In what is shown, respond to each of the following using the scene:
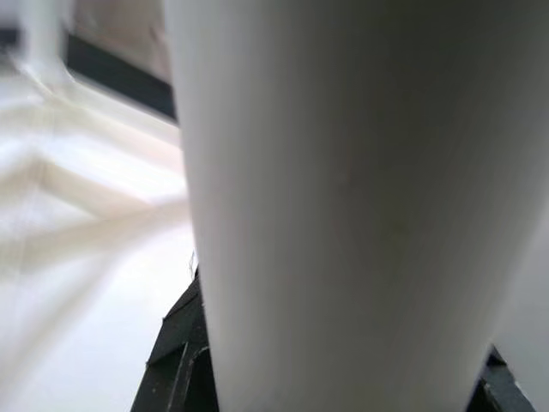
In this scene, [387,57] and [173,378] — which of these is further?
[173,378]

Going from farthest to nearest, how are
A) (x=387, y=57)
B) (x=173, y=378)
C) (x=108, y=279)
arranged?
(x=108, y=279), (x=173, y=378), (x=387, y=57)

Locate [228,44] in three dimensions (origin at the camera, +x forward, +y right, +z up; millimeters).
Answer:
(43, -6, 20)

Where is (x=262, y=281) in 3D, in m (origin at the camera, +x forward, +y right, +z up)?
(0.053, -0.002, -0.012)

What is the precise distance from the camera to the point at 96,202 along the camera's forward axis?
318 millimetres

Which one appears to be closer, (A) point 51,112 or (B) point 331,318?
(B) point 331,318

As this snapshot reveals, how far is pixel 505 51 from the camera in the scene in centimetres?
4.1

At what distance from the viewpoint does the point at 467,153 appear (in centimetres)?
4.3

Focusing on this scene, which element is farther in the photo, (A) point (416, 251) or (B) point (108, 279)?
(B) point (108, 279)

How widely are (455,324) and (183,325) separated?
5.1 cm

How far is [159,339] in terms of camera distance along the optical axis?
7.0 centimetres

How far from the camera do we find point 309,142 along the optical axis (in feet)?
0.143

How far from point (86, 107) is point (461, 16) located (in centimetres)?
47.0

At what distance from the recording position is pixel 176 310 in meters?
0.079

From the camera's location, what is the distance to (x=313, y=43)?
0.133ft

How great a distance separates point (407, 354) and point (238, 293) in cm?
2.8

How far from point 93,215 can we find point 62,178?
0.205 ft

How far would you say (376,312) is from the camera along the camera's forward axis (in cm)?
5.2

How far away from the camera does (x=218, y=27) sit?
43 mm

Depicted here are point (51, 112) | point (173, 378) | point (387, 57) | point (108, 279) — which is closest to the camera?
point (387, 57)

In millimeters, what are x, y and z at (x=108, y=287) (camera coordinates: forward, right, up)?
(252, -122, -61)

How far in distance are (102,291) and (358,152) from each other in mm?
255
